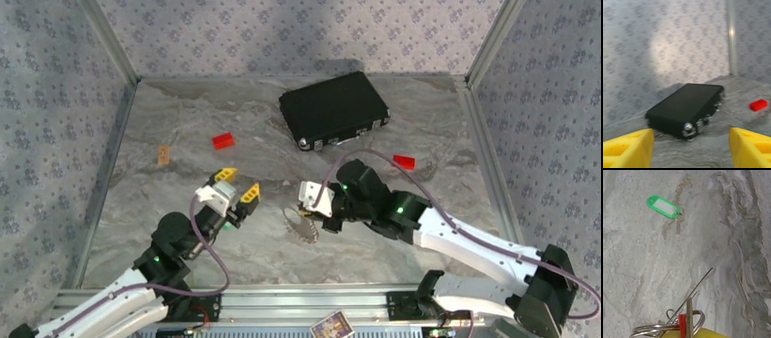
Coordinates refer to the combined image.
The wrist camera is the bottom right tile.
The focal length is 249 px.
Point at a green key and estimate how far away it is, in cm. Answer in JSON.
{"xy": [663, 207], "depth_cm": 34.8}
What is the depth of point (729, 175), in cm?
41.2
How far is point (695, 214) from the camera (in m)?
0.359
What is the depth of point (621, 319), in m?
0.271
